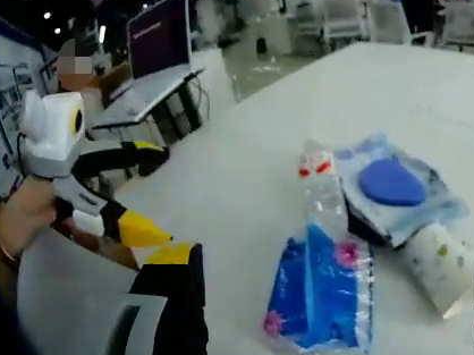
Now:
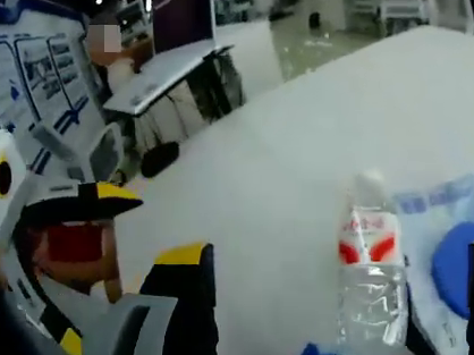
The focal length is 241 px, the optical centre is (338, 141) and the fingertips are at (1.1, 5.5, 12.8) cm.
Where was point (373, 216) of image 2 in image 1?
[316, 153]
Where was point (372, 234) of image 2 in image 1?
[316, 162]
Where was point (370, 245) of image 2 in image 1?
[315, 166]
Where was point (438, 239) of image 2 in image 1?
[361, 169]
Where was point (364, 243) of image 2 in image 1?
[313, 165]
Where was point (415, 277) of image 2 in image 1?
[348, 188]
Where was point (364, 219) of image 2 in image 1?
[311, 155]
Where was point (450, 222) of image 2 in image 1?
[370, 161]
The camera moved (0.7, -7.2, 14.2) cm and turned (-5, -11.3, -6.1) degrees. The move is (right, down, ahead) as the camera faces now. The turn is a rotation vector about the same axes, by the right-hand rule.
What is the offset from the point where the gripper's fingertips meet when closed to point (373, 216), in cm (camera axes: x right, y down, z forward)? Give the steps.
In image 1: (316, 153)
Lens distortion: small
Corrected for the turn = (316, 153) rotated by (5, 11.3, 6.1) degrees = (364, 132)
Shift in y = 132 − 216 = -84 px
Pixels from centre = 132 − 141 = -9 px
Depth = (focal length × move down − pixels from centre × move ahead) / shift = (241 × (-7.2) − (-9) × 14.2) / (-84) = (-1735.2 − (-127.8)) / (-84) = -1607.4 / (-84) = 19.1 cm
Right of the camera ≈ 2.8 cm
Down from the camera ≈ 6.2 cm
From the fingertips = (right, down, depth) − fingertips = (2.8, 6.2, 19.1) − (1.1, 5.5, 12.8) = (1.7, 0.7, 6.3) cm
Between the fingers? no
